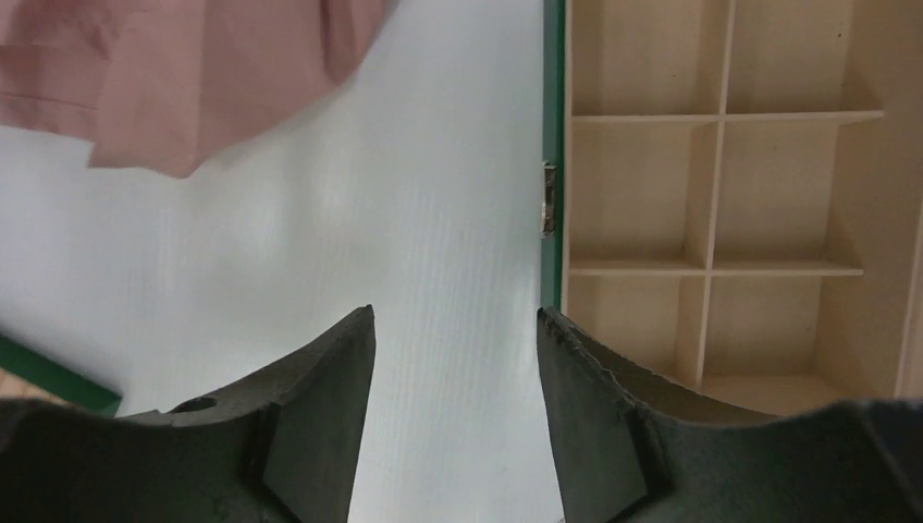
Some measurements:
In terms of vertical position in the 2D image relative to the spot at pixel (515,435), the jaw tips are further up.
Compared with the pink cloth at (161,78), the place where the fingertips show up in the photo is lower.
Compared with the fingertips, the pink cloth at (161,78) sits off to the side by 0.138 meters to the left.
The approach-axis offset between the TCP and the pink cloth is 0.124 meters.
